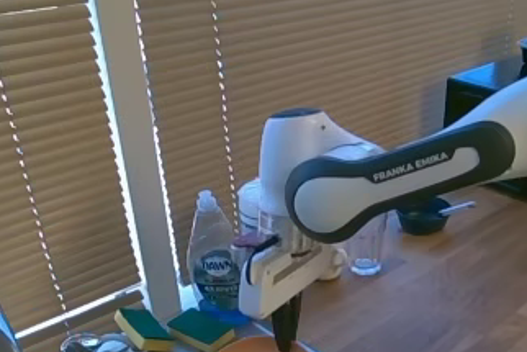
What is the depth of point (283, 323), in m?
0.942
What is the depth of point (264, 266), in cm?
83.5
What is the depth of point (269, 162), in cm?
83.6
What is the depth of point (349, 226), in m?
0.739
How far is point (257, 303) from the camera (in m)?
0.843
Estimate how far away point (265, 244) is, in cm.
84.9
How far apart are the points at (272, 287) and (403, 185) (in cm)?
24.2
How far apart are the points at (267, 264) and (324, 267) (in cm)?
17.4
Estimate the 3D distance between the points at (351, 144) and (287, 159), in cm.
8.2
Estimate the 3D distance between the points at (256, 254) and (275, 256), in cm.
3.5
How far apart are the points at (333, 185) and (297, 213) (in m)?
0.056
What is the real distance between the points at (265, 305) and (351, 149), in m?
0.227
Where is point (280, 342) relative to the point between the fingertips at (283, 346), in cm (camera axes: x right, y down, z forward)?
-0.4, -0.6, -1.1
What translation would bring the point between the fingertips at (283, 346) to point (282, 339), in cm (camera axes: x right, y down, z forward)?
-0.1, -1.2, -1.6
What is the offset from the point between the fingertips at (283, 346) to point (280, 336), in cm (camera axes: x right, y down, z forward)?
-0.4, -1.7, -1.8
